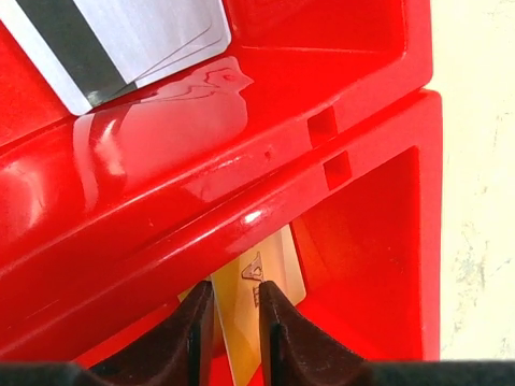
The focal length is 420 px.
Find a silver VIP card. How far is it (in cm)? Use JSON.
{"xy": [101, 38], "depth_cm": 11.9}
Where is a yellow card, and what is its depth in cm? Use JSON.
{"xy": [271, 259], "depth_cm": 17.4}
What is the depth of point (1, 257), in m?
0.069
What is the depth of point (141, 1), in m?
0.121
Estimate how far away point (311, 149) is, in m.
0.088
